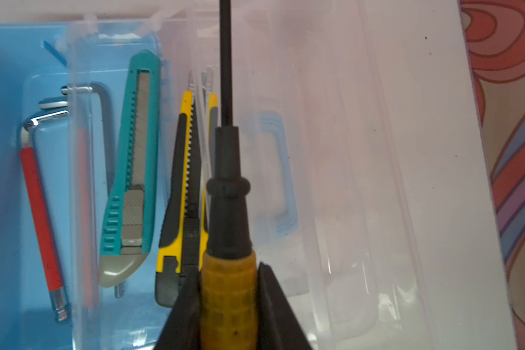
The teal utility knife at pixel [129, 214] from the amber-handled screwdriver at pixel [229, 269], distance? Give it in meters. Estimated: 0.111 m.
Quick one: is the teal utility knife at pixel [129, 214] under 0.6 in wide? No
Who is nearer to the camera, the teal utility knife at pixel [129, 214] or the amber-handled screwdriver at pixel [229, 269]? It looks like the amber-handled screwdriver is nearer.
